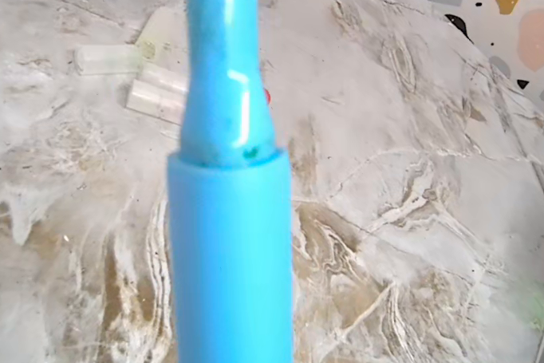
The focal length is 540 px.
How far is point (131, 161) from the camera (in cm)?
28.7
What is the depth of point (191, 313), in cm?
6.2
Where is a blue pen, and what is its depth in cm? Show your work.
Pixel: (228, 167)
Opposite edges: (172, 266), (291, 263)
Apparent span = sqrt((291 - 172)^2 + (266 - 263)^2) = 119 px
Physical span: about 1.4 cm
Depth = focal length * physical span / apparent span = 540 * 1.4 / 119 = 6.4 cm
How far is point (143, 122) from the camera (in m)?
0.30
